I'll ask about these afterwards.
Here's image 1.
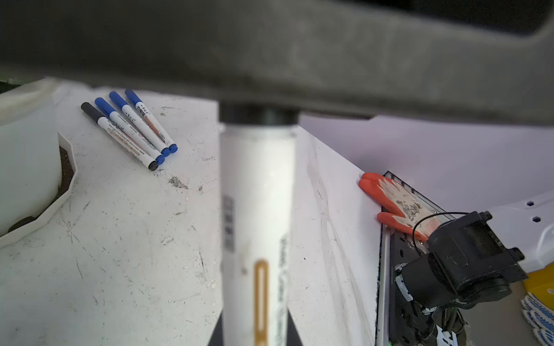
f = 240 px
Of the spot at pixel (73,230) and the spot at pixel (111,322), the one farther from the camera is the spot at pixel (73,230).
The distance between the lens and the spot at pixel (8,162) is 15.2 cm.
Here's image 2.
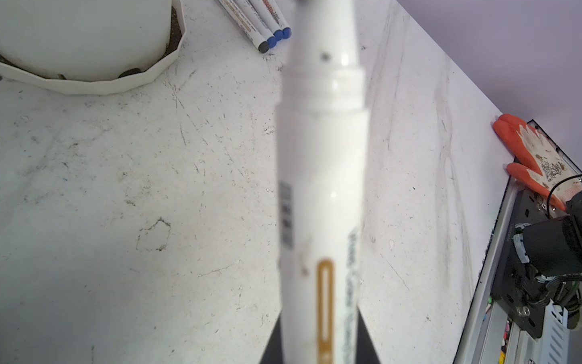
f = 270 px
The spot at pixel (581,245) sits 27.0 cm from the camera.
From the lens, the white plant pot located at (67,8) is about 16.9 cm away.
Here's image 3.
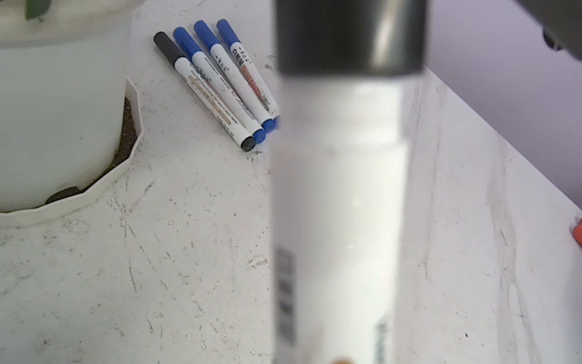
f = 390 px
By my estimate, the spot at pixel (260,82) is 39.4 cm from the camera.
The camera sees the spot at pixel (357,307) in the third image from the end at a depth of 32.8 cm.
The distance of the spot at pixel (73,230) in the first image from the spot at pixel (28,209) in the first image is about 4.2 cm.
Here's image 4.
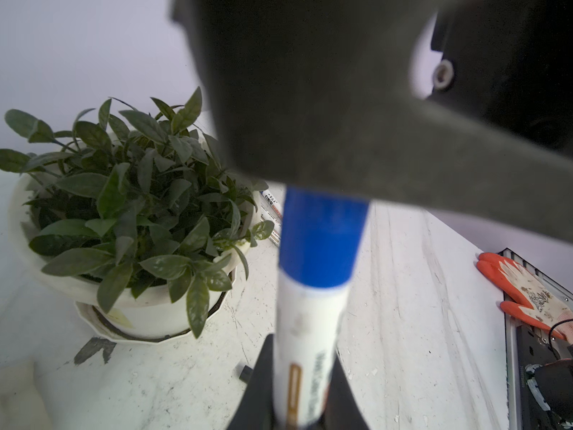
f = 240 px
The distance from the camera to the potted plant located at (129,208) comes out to 13.9 cm.
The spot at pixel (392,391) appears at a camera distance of 29.4 cm.
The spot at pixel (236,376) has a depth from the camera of 26.1 cm.
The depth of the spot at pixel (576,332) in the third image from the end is 32.4 cm.
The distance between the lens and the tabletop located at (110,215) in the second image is 21.4 cm.
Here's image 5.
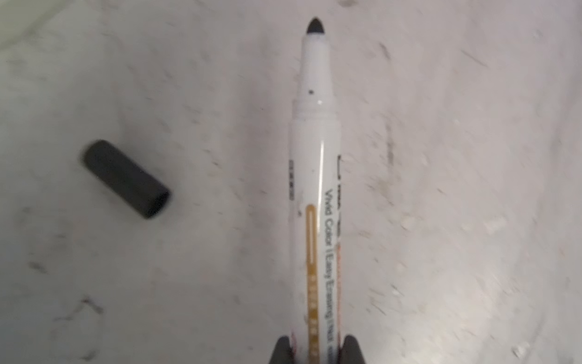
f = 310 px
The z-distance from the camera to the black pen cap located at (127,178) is 12.8 cm.
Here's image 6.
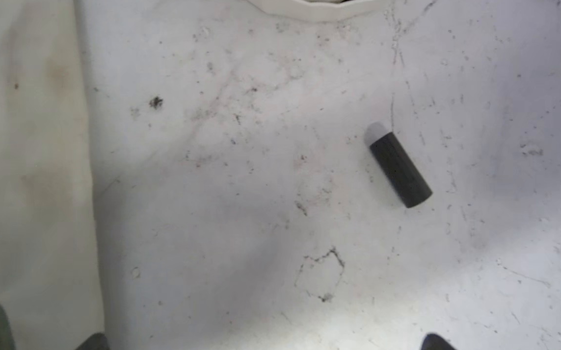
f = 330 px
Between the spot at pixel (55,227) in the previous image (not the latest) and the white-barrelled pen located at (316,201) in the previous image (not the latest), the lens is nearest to the white-barrelled pen located at (316,201) in the previous image (not the latest).
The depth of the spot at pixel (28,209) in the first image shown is 19.0 cm.
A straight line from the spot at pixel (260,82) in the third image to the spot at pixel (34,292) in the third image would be 24.7 cm long.
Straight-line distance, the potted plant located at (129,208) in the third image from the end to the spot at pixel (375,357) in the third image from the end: 32.2 cm.
